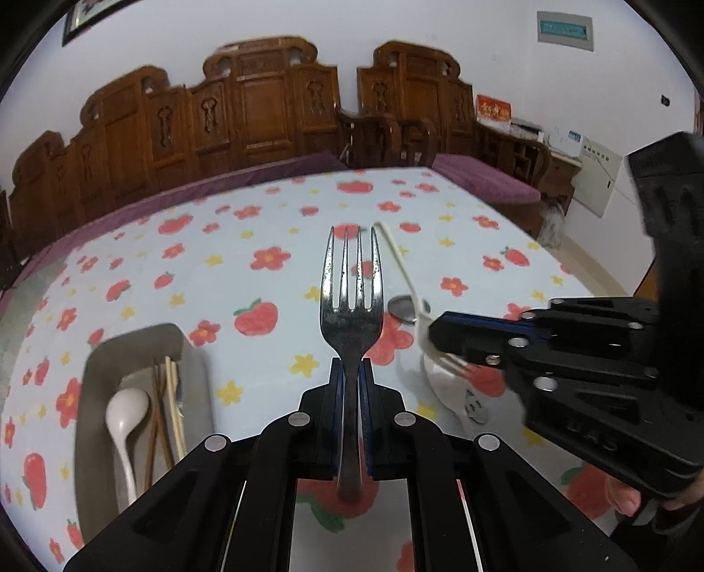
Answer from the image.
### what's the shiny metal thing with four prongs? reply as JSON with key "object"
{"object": "fork"}

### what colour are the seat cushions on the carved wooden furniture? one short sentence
The seat cushions are purple.

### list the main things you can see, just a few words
table, fork, utensil tray, spoons, grippers, wooden seats

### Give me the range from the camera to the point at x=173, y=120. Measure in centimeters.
80.8 centimeters

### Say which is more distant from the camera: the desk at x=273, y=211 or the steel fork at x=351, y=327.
the desk

